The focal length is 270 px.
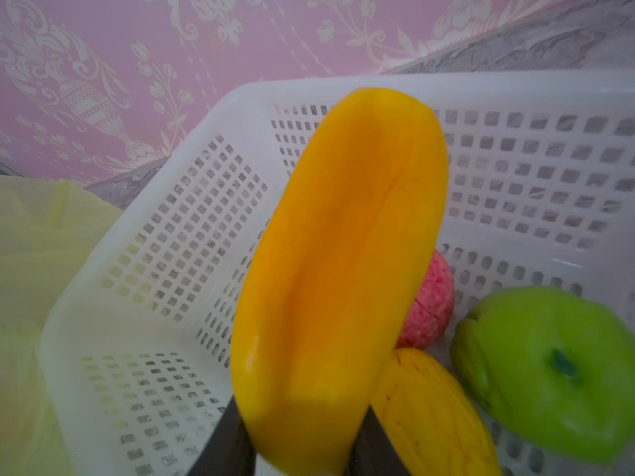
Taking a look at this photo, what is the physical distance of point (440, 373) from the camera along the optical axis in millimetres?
140

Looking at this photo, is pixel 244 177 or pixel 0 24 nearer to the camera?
pixel 244 177

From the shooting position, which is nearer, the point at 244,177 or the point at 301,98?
the point at 301,98

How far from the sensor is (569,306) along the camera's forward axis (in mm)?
125

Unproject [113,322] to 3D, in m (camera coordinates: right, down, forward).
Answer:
(-0.168, 0.065, 0.209)

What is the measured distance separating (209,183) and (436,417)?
0.25 metres

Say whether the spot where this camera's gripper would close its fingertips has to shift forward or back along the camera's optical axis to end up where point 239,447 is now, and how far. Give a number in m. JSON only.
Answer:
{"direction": "back", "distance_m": 0.025}

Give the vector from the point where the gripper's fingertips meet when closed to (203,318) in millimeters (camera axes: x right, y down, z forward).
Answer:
(-108, 28, 170)

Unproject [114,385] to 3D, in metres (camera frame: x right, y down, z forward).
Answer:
(-0.132, 0.090, 0.166)

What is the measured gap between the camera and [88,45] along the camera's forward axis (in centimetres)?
34.2

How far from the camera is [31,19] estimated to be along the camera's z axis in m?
0.32

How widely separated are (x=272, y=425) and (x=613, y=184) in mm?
192

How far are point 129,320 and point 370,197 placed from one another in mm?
241

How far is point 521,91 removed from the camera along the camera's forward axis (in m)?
0.14

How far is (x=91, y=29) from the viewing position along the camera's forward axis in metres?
0.33

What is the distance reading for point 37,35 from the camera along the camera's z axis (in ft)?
1.08

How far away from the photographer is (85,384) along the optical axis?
6.03 inches

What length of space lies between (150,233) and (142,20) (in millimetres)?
287

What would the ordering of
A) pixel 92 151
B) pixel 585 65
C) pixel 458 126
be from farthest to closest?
pixel 92 151, pixel 585 65, pixel 458 126

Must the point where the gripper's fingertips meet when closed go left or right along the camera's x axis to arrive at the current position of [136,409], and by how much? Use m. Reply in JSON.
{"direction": "left", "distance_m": 0.103}

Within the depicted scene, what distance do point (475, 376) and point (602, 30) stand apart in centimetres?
34.9

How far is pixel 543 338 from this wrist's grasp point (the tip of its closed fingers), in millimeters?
106

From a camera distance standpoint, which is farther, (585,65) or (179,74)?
(179,74)

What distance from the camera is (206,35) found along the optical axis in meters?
0.34

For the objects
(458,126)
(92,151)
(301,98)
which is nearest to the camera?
(458,126)

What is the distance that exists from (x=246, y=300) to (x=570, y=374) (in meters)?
0.13

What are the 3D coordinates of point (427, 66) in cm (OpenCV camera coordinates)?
(13.4, -19.9, 33.7)
